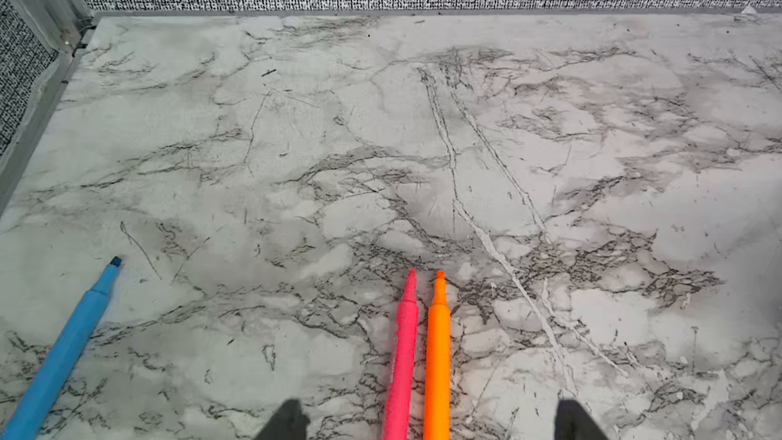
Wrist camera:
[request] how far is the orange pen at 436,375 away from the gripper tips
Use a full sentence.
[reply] Right now, the orange pen at 436,375 is 19.1 cm from the gripper tips.
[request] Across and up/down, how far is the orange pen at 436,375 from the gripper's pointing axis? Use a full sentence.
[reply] Aligning the claw with the orange pen at 436,375 in the tool frame takes 0.7 cm to the right and 14.2 cm down.
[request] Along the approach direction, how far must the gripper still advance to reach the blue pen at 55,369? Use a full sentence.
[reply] The approach-axis offset between the TCP and the blue pen at 55,369 is 12.2 cm.
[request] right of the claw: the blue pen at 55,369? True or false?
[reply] False.
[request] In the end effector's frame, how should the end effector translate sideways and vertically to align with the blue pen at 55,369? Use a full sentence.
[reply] In the gripper's own frame, pointing the fingers straight at the blue pen at 55,369 calls for a shift of 22.4 cm to the left and 12.8 cm down.
